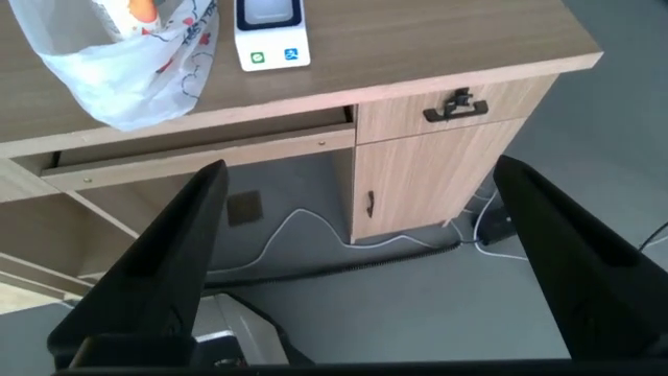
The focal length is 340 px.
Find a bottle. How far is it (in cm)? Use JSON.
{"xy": [128, 16], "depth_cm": 39.8}
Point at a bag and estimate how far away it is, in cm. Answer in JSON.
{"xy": [133, 78], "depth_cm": 40.1}
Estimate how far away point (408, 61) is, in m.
0.484
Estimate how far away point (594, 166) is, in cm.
126.7
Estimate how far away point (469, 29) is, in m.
0.515
